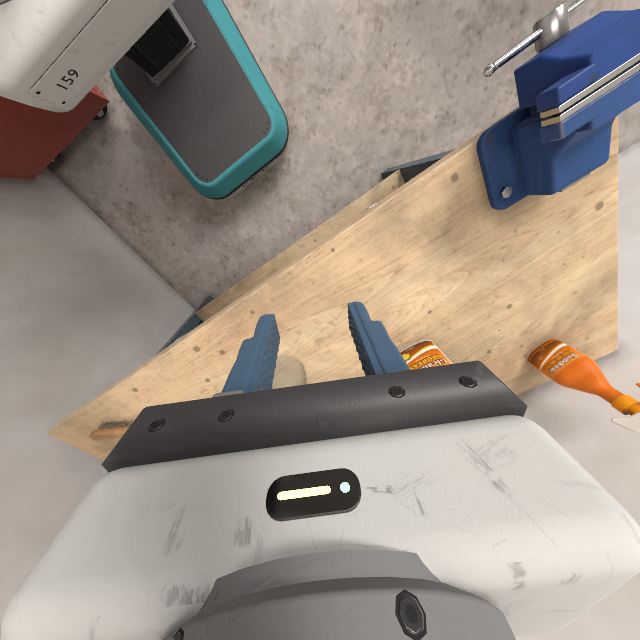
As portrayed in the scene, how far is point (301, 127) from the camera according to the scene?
1.06 metres

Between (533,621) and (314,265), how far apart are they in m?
0.43

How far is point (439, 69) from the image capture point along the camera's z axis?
100.8 cm

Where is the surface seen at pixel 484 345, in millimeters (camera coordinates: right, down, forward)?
(394, 61, 569)

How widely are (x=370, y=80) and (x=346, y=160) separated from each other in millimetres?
297

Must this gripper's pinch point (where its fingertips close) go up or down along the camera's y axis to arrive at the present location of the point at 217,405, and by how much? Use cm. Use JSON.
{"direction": "down", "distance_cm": 2.6}

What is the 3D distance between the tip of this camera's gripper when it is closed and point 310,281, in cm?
30.3

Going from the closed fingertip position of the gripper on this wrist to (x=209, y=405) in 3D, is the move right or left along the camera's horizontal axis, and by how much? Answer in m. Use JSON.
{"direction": "left", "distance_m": 0.030}

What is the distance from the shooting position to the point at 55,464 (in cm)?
60.0

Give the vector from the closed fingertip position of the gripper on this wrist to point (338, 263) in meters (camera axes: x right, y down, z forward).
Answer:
(0.040, -0.107, 0.282)

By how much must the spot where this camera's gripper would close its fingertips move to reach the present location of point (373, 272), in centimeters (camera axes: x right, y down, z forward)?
(10.8, -9.2, 29.6)

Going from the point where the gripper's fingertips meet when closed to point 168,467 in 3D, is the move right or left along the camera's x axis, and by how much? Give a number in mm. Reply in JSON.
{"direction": "left", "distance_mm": 32}

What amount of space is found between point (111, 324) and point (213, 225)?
63.6 cm

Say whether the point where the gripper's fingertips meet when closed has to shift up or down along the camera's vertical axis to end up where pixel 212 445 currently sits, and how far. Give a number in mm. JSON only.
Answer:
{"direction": "down", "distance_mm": 32}

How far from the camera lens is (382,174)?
1153 mm

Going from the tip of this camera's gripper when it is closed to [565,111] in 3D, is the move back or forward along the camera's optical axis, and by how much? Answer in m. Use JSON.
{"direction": "forward", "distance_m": 0.098}

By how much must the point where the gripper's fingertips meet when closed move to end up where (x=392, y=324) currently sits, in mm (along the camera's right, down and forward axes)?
(163, 9, 355)

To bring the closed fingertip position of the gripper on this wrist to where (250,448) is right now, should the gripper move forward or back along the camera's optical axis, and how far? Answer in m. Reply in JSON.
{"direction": "back", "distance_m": 0.103}

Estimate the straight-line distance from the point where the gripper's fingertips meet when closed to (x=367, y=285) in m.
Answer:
0.33

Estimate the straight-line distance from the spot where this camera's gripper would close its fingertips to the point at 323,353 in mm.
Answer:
383
